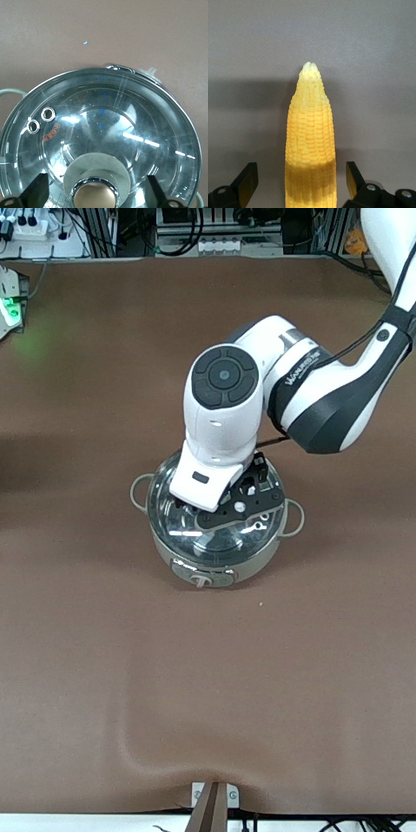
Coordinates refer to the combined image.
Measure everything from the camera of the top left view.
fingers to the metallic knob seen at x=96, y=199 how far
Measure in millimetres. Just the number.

11

